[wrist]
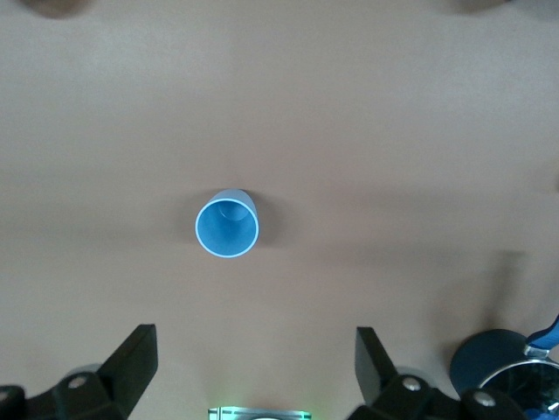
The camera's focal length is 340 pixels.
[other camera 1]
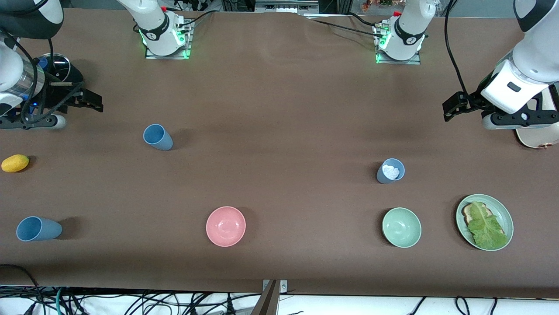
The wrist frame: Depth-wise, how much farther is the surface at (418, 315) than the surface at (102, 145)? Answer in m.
Approximately 0.087 metres.
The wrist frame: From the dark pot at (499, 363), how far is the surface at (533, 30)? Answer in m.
Approximately 0.489 metres.
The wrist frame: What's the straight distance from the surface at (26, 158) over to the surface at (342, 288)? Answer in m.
Approximately 0.533 metres.
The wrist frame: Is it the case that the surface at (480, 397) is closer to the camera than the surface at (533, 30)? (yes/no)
Yes.
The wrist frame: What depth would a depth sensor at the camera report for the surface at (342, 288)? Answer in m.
Approximately 0.568 metres.
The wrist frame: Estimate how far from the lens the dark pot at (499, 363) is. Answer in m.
Approximately 0.526 metres.
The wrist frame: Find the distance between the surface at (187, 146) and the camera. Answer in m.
Approximately 0.498 metres.
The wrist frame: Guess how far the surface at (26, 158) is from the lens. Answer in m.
Approximately 0.502 metres.
